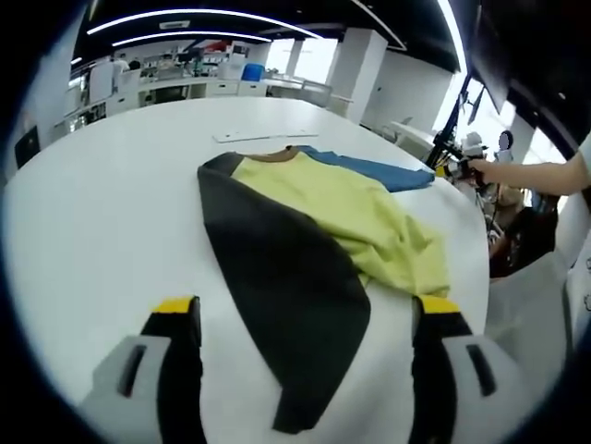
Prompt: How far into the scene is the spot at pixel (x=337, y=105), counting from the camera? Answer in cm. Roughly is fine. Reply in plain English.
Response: Along the camera's viewing axis, the spot at pixel (x=337, y=105) is 351 cm out.

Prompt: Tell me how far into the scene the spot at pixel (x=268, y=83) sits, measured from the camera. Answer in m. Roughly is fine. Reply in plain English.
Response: The distance from the camera to the spot at pixel (x=268, y=83) is 2.08 m.

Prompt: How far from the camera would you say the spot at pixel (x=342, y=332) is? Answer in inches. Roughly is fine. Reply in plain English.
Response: The z-distance from the camera to the spot at pixel (x=342, y=332) is 6 in.

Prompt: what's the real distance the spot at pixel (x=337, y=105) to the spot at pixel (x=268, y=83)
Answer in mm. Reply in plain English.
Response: The 3D distance between the spot at pixel (x=337, y=105) and the spot at pixel (x=268, y=83) comes to 1919 mm.

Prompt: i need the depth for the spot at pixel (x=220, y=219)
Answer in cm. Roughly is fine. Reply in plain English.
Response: The spot at pixel (x=220, y=219) sits 18 cm from the camera.

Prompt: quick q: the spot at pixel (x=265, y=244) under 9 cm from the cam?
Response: No

